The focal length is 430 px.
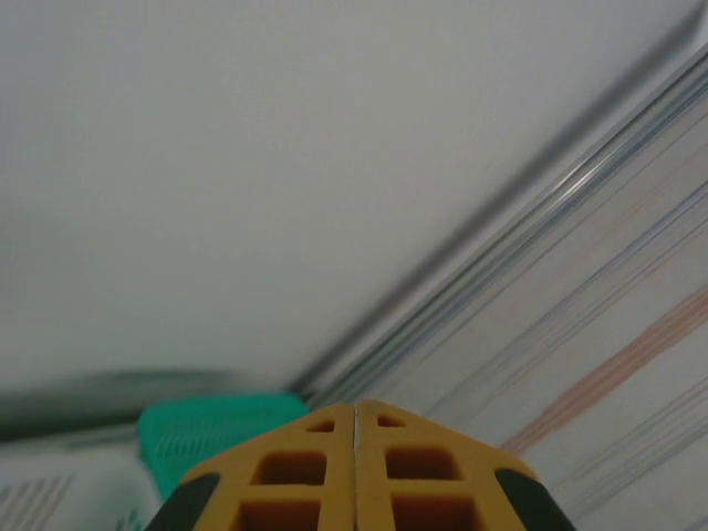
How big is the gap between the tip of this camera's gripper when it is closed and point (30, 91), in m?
0.28

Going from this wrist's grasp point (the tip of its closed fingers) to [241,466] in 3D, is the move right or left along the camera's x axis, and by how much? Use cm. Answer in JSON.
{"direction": "left", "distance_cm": 1.7}

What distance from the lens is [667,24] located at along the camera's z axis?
0.65 meters

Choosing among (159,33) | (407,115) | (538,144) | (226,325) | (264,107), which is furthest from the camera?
(538,144)

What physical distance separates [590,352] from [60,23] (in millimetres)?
717

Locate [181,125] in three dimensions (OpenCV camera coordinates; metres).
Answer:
(-0.126, -0.103, 0.322)

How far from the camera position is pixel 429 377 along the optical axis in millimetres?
750

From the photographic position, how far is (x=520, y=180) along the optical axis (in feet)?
2.42

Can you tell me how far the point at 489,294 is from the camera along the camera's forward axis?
731 millimetres

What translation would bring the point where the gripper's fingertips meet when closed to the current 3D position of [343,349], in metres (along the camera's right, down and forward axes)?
(-0.012, 0.130, 0.730)

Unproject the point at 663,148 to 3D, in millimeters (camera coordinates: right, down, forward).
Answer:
(477, -173, 649)

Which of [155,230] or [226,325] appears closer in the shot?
[155,230]

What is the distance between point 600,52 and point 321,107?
1.499 feet

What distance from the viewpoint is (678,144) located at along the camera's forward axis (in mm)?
641

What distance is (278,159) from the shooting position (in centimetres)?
40.3

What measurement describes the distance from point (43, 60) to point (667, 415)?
777 mm

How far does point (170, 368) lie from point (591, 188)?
68.3 centimetres

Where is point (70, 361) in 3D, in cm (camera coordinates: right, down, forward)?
(-28.7, 10.1, 43.9)

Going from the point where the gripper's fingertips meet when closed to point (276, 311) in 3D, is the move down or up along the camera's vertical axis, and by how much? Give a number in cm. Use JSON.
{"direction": "down", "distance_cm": 3.4}

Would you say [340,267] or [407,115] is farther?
[340,267]

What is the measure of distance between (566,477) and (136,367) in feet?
2.03

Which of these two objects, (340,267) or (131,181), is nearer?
(131,181)

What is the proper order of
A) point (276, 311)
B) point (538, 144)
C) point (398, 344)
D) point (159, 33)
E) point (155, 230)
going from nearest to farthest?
point (159, 33)
point (155, 230)
point (276, 311)
point (538, 144)
point (398, 344)

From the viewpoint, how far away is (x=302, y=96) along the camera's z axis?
0.37 m

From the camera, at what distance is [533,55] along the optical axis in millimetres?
517

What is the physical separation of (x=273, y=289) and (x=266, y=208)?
15.1 centimetres

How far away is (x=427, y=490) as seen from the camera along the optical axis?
59 millimetres
